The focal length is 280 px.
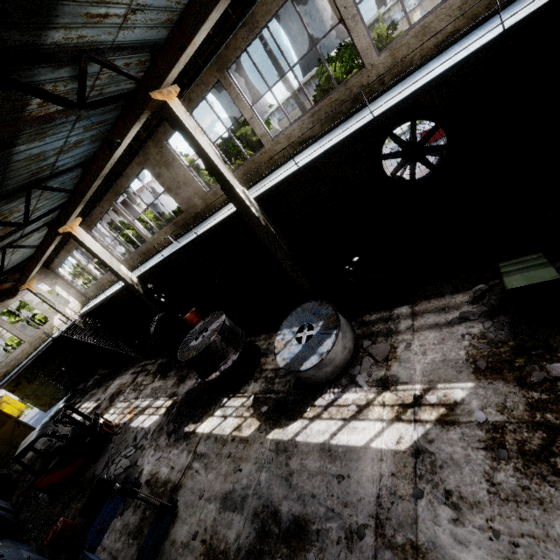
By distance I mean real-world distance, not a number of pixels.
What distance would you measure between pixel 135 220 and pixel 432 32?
15.3m

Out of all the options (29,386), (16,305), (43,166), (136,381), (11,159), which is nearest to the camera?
(11,159)

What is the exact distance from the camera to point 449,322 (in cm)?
616

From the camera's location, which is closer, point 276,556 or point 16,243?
point 276,556

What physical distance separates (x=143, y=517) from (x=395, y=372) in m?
7.72

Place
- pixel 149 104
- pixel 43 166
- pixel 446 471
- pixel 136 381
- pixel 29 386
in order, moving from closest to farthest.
pixel 446 471
pixel 149 104
pixel 43 166
pixel 136 381
pixel 29 386

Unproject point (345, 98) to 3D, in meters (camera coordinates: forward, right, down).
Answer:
(8.78, 2.04, -5.69)

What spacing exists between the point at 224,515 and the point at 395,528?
148 inches

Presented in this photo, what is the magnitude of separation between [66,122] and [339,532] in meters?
13.5

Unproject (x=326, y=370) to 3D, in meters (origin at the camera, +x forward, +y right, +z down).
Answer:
(6.70, 1.12, 2.17)

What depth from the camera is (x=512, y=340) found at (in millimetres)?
5105

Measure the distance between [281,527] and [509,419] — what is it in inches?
172

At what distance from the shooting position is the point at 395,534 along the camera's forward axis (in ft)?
13.6

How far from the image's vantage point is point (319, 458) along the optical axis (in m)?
5.71

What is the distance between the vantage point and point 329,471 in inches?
213

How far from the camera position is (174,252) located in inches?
492

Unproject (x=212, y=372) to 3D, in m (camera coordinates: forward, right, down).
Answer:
(9.03, -2.19, 2.98)

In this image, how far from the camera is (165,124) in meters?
11.3

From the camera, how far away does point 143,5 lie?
7305 millimetres

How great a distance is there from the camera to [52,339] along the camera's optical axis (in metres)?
20.0

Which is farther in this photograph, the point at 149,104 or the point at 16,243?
the point at 16,243

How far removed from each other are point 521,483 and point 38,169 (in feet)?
53.0
